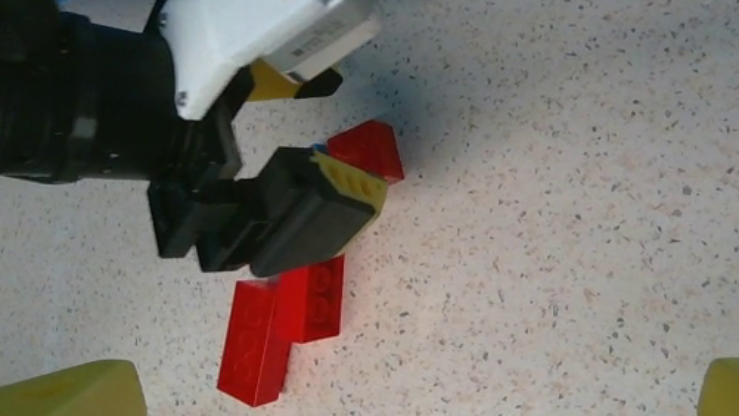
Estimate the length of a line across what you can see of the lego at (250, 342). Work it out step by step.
Physical size ≈ 3.7 cm
Edge pixels: (225, 338), (289, 350)
Apparent size = sqrt((289 - 225)^2 + (350 - 338)^2) = 65 px
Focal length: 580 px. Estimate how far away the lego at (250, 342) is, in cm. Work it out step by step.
Depth = focal length * physical size / apparent size = 580 * 3.7 / 65 = 33.0 cm
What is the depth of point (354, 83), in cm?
33.3
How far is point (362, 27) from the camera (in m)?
0.201
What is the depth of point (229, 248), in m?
0.225
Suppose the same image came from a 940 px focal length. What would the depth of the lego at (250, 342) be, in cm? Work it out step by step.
Depth = focal length * physical size / apparent size = 940 * 3.7 / 65 = 53.5 cm
